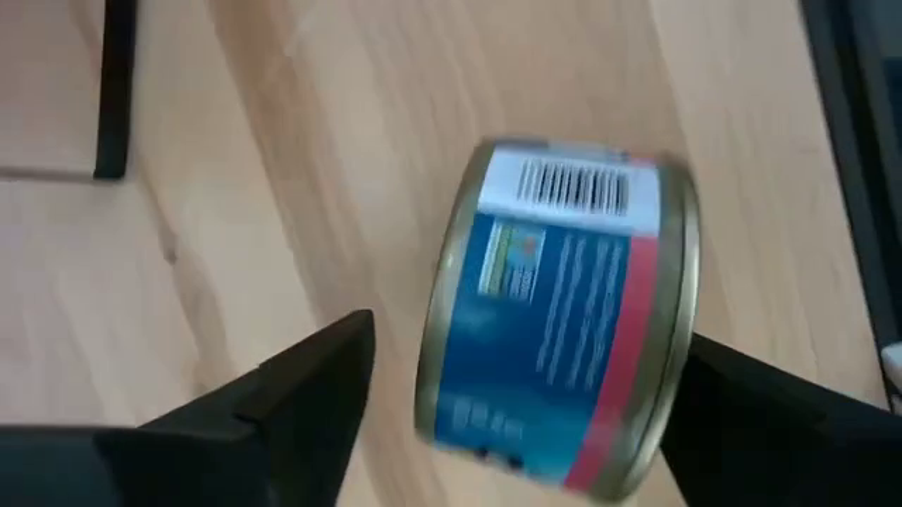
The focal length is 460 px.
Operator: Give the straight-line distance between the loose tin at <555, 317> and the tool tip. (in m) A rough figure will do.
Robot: Approximately 0.04 m.
